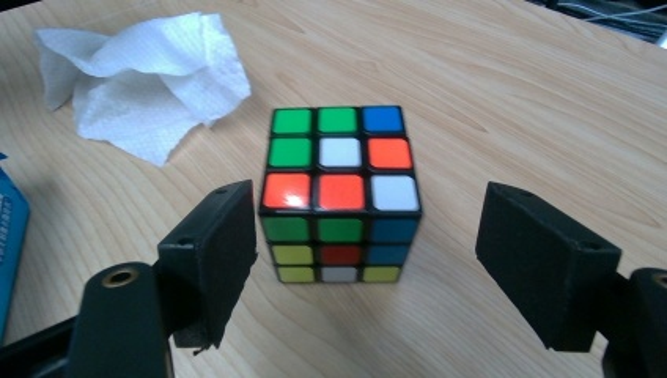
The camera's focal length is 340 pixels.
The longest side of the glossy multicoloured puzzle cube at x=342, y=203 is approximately 7.4 centimetres.
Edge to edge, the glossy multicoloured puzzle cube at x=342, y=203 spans 4.7 centimetres.
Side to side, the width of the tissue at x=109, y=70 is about 8.1 centimetres.
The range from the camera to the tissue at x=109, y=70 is 19.5 centimetres.
